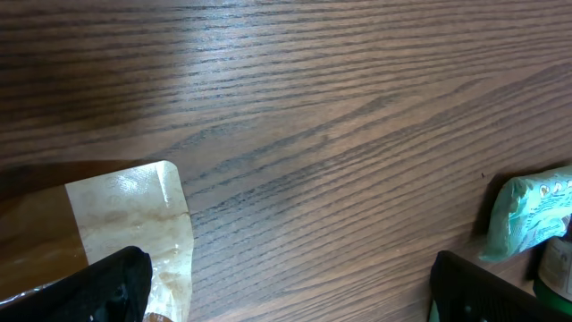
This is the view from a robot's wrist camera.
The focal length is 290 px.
### Relative to my fingertips, how far to the side is the mint-green packet (m)? Number only. Use signs: + is right.
0.195

### how much further does the gripper need to advance to be level with the mint-green packet
Use m. Number only.
0.118

